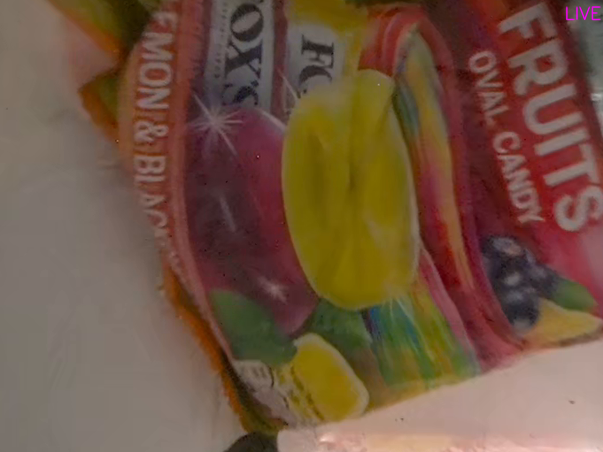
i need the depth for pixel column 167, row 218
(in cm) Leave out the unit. 12.1
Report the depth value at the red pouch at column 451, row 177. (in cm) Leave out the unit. 11.4
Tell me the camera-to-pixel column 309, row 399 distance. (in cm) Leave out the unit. 14.4
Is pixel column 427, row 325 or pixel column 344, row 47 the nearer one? pixel column 344, row 47
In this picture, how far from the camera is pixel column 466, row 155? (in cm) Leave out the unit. 11.2
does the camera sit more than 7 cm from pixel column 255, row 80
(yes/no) Yes
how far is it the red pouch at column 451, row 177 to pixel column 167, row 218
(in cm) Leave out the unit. 5.2
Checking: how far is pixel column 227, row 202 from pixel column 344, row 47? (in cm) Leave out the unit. 3.4
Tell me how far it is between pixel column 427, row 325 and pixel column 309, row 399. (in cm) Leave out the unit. 3.2
